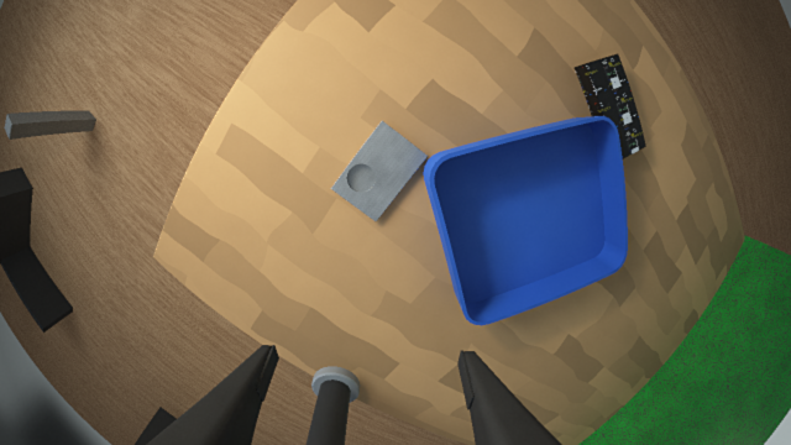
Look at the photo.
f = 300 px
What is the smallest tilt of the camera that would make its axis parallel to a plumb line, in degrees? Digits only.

15

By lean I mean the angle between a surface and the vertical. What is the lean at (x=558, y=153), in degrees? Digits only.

90

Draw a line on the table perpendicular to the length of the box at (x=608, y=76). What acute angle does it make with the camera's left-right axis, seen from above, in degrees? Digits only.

20

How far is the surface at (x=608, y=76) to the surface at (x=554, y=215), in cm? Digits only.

24

